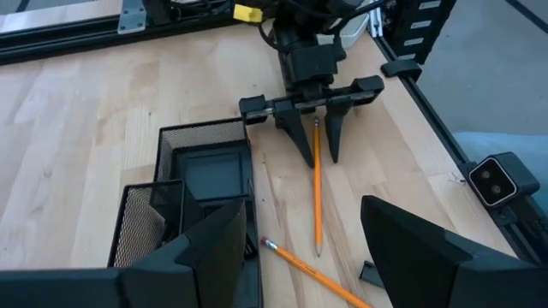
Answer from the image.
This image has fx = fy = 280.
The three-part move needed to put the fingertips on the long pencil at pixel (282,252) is 0.4 cm left, 13.9 cm down and 14.2 cm forward.
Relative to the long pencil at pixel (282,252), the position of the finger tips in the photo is higher.
